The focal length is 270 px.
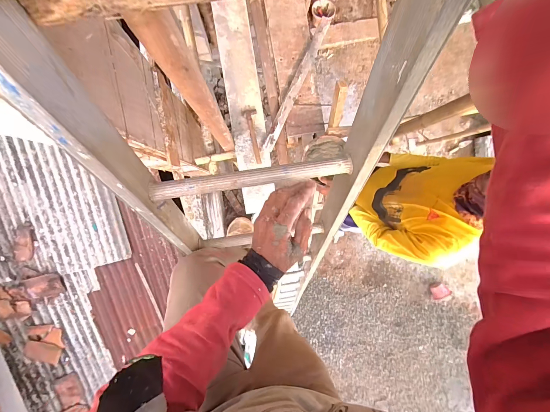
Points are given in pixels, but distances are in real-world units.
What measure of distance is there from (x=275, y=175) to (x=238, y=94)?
1.19 metres

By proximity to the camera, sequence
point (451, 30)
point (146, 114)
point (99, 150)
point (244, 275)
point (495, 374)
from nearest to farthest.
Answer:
point (495, 374) → point (451, 30) → point (99, 150) → point (244, 275) → point (146, 114)

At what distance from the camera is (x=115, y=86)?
777 millimetres

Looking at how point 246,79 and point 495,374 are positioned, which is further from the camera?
point 246,79

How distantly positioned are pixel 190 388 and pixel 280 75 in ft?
4.88

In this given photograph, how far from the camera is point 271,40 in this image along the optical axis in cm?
149.3

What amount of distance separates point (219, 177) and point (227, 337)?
242mm

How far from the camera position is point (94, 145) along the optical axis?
0.30 meters

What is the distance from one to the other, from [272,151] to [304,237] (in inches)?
46.39

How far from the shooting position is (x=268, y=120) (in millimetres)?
1548

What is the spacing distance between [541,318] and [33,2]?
0.45 meters

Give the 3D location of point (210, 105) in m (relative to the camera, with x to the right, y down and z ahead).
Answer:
(-0.188, -0.294, 0.793)

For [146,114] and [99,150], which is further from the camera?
[146,114]

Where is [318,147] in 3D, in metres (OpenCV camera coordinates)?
(0.219, -0.298, 1.369)

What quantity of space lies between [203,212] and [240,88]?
5.269ft

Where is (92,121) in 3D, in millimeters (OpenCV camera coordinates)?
(-208, -97, 309)

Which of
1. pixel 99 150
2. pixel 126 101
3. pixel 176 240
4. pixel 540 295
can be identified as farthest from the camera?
pixel 126 101

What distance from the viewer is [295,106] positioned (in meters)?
1.49

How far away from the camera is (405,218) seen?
42.22 inches

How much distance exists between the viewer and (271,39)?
4.891 ft

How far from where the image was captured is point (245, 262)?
1.327 feet

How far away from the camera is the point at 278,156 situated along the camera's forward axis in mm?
1538

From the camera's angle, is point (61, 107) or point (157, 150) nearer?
point (61, 107)
